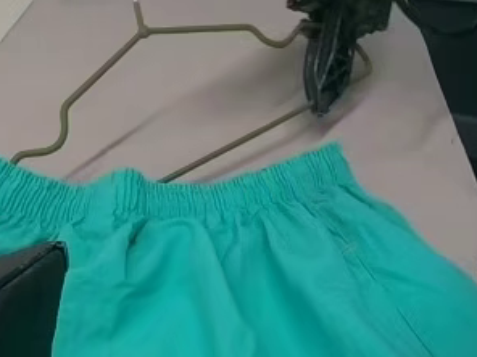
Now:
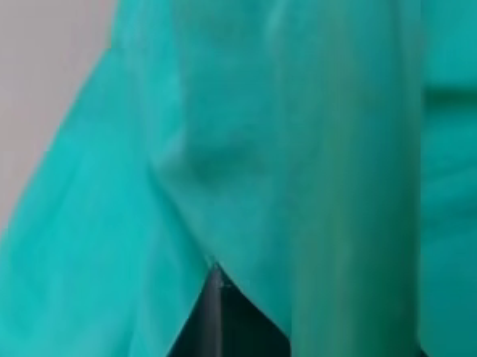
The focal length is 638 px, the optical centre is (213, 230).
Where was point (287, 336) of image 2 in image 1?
on the gripper
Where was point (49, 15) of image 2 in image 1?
out of view
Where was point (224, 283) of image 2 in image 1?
on the gripper
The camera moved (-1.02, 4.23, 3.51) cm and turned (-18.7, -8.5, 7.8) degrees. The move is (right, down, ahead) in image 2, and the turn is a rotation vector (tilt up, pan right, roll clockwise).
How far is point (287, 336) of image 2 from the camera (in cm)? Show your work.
Same point in image 1: it moves with the camera, so can't triangulate
Depth ≈ 7.3 cm
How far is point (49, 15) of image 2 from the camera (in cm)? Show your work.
Same point in image 1: out of view, so can't triangulate
Depth ≈ 30.7 cm
